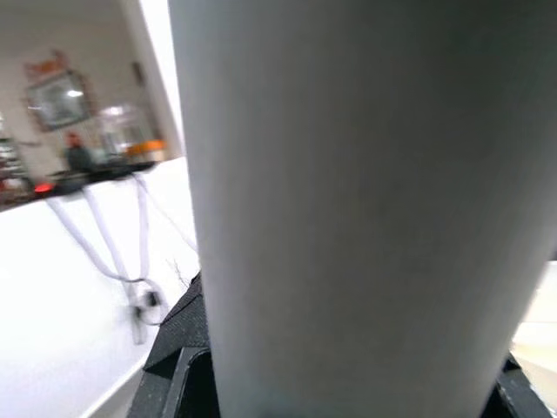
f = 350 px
Farther one, the spot at pixel <381, 356> or the spot at pixel <197, 364>? The spot at pixel <197, 364>.
Give the 3D distance separating the spot at pixel <359, 322> and the spot at pixel <541, 204>. ~1 in.
